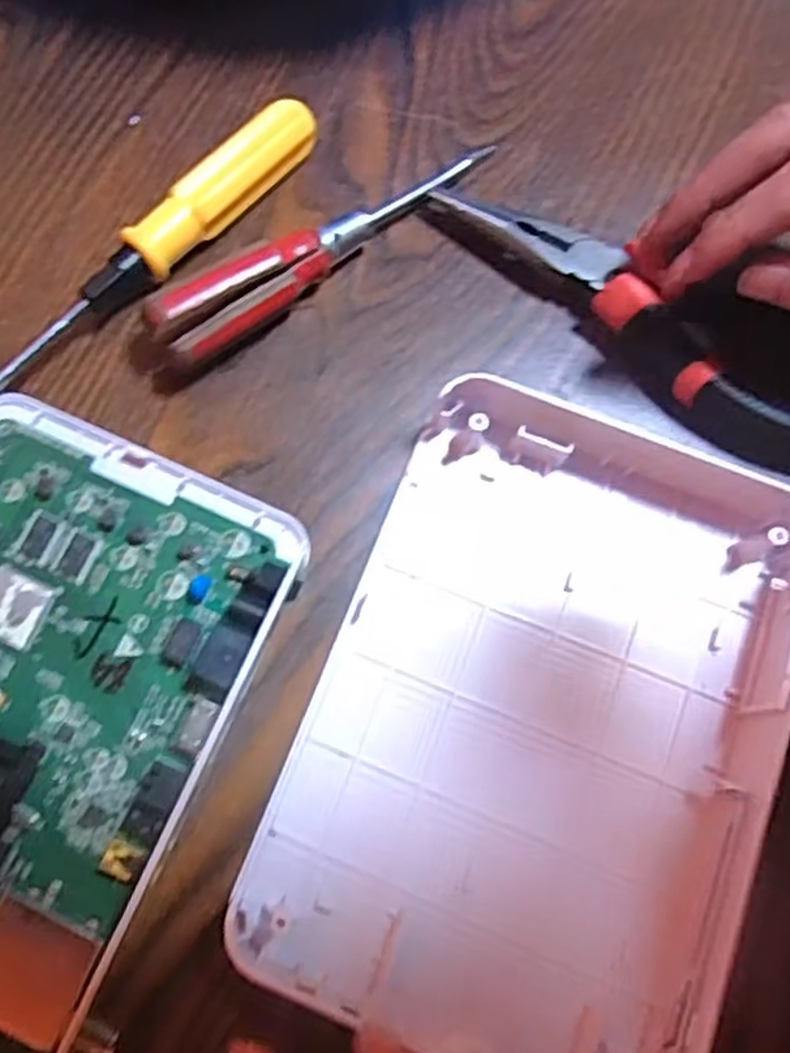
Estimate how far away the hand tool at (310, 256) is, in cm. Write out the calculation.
Opposite edges: (144, 325), (494, 149)
True size parallel to the image plane ≈ 13.2 cm
Apparent size = √((494 - 144)² + (325 - 149)²) = 392 px
Focal length ≈ 830 px
Depth = focal length × true size / apparent size = 830 × 13.2 / 392 = 27.9 cm
